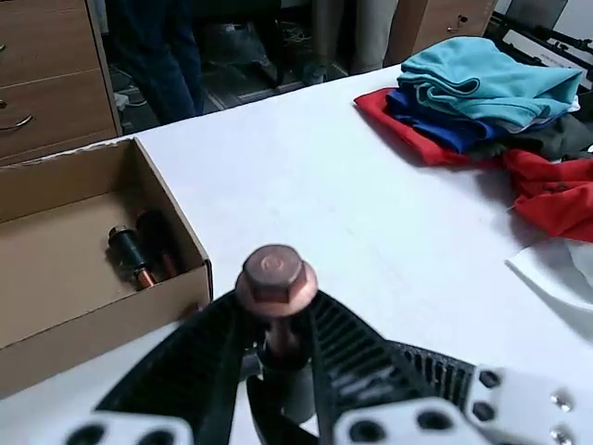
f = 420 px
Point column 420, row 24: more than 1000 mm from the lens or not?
yes

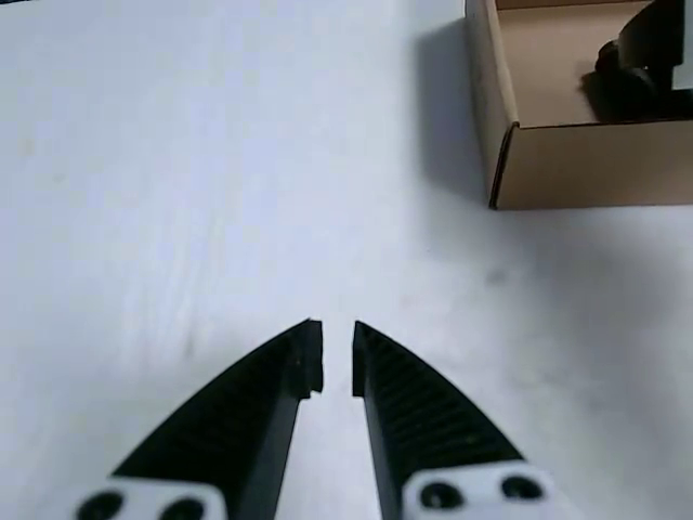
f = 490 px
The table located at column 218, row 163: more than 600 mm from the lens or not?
no

